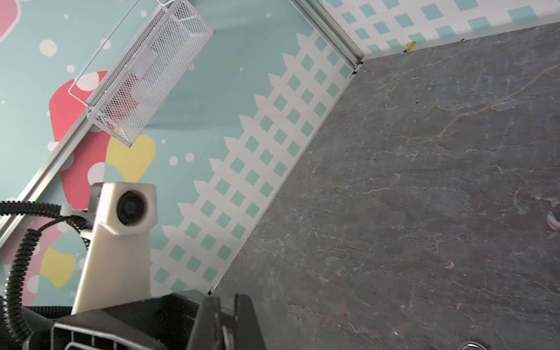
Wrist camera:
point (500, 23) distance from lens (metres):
0.542
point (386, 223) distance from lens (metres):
0.469
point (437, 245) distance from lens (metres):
0.404
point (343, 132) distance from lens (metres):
0.664
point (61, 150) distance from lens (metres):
0.548
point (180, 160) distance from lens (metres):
0.683
